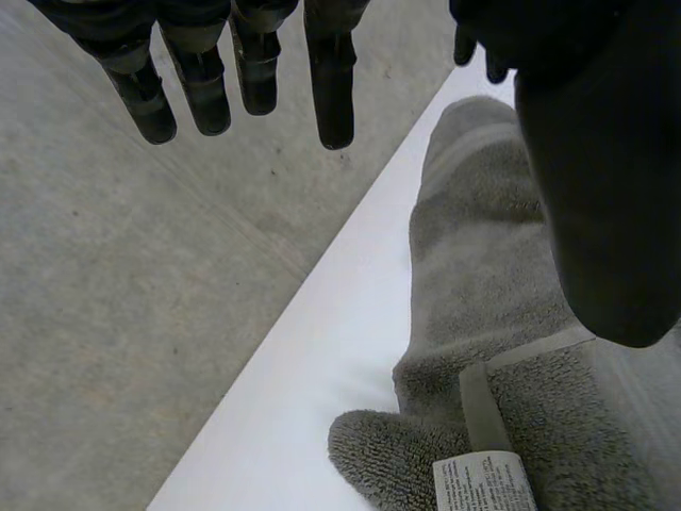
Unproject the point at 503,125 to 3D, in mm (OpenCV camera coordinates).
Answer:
(161, -133, 412)

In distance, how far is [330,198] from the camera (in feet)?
2.396

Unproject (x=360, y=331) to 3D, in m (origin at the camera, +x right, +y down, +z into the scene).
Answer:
(0.020, 0.079, 0.458)

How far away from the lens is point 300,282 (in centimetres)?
69.7

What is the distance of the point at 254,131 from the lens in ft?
2.192

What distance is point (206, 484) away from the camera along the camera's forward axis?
0.494m

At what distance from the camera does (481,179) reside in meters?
0.379

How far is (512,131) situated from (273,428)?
39.8 centimetres

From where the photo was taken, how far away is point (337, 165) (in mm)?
740

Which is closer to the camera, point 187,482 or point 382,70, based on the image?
point 187,482

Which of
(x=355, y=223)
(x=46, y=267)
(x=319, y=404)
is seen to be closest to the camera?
(x=319, y=404)

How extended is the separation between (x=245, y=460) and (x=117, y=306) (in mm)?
273

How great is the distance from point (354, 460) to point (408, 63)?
79.2 cm

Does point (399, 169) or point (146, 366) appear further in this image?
point (399, 169)

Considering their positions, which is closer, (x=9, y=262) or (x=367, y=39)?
(x=9, y=262)

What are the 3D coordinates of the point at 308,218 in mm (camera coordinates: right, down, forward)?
(-57, -68, 708)

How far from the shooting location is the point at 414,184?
0.618 meters

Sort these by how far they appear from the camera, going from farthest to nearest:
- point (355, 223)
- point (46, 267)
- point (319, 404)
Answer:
point (355, 223), point (46, 267), point (319, 404)

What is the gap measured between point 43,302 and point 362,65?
2.097ft

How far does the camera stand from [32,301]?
518 mm

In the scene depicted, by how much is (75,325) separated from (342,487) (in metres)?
0.419

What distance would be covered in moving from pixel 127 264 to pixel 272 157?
0.276 m

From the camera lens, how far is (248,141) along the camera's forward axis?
663 mm
